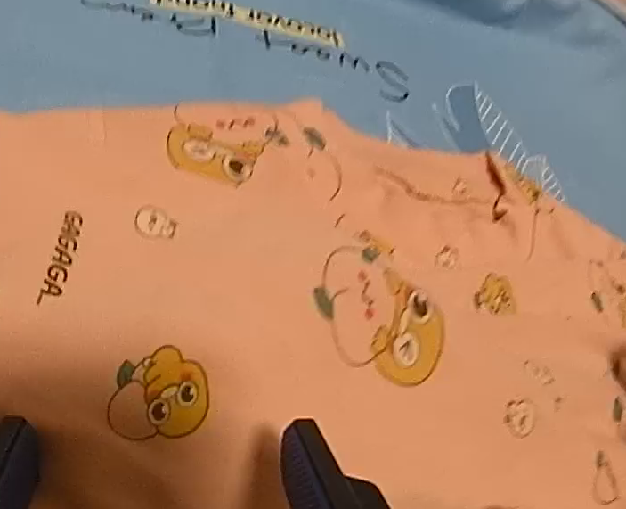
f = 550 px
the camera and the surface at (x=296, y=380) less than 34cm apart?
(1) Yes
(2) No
1
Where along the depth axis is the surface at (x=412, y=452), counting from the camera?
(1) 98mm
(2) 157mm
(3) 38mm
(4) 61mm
2
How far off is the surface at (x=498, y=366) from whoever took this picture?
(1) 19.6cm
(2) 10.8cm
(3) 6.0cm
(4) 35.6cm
1
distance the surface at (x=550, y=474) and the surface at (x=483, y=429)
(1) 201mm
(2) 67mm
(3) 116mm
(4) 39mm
4
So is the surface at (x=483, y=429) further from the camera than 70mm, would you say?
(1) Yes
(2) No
1
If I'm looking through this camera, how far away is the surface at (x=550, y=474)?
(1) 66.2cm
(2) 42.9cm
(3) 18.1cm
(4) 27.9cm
3
